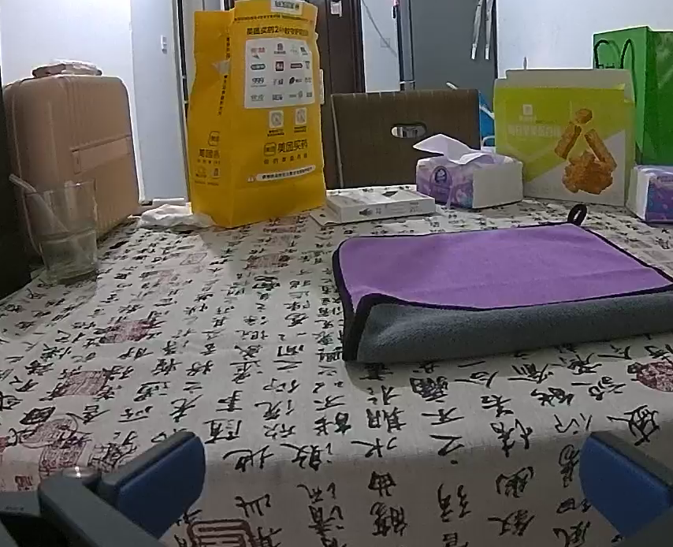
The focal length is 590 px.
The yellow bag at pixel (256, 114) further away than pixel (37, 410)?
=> yes
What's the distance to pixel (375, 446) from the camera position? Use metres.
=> 0.286 metres
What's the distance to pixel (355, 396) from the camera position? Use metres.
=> 0.338 metres
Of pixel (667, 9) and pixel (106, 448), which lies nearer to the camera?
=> pixel (106, 448)
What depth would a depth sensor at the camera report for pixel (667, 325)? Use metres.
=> 0.372 metres
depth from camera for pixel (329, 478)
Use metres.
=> 0.279 metres
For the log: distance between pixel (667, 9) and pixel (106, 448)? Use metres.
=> 1.642 metres
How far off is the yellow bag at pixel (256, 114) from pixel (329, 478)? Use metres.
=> 0.590 metres
